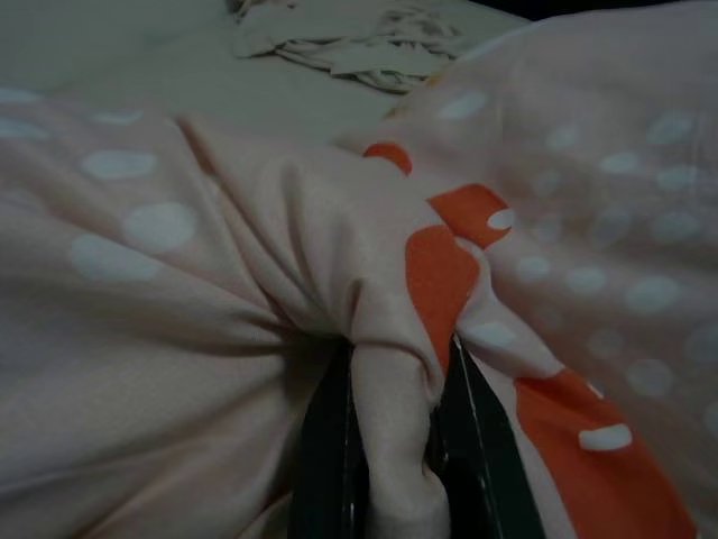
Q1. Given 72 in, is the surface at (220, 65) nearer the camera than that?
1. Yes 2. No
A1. 1

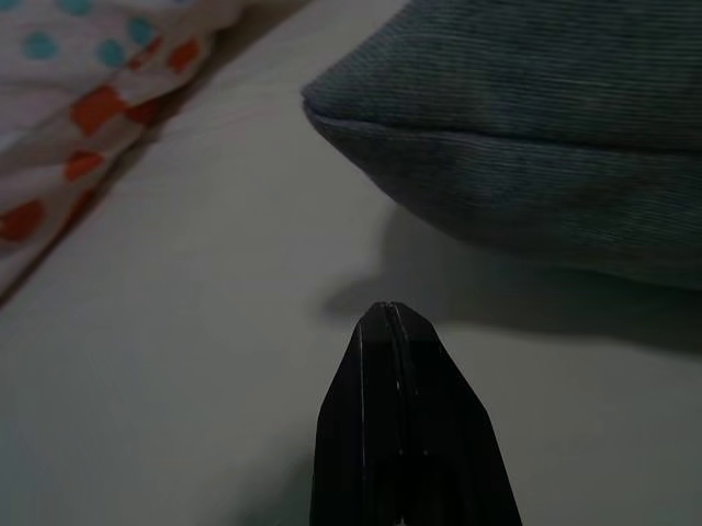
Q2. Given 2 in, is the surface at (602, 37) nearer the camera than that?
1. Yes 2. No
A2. 2

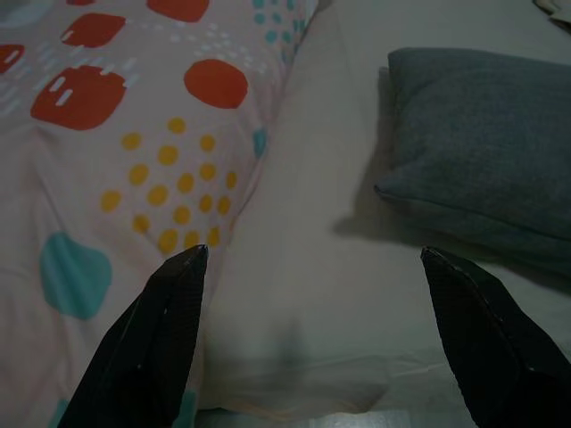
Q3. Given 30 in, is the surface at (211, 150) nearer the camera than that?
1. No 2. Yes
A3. 2

